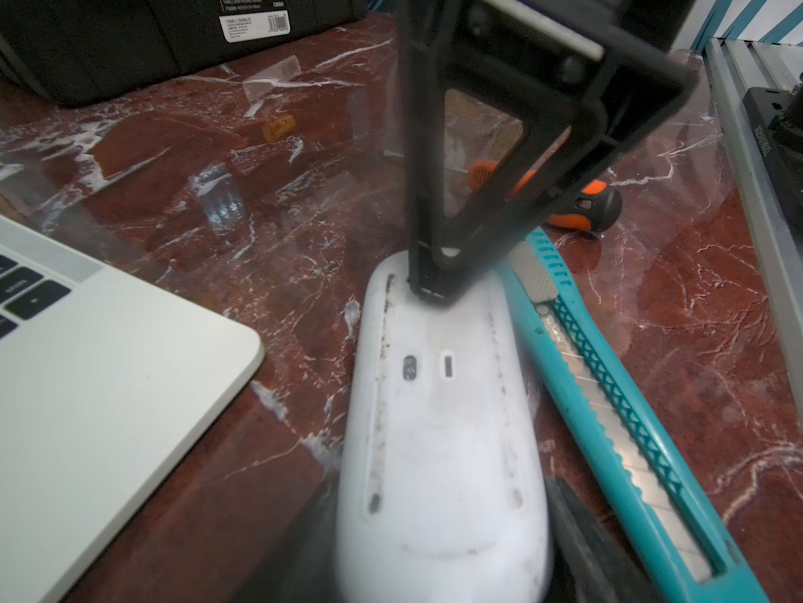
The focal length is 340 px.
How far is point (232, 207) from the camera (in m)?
0.195
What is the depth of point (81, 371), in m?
0.117
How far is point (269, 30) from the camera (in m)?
0.383
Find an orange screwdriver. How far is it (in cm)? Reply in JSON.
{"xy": [597, 206], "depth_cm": 16.7}
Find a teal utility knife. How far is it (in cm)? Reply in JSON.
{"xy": [697, 568], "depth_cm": 8.6}
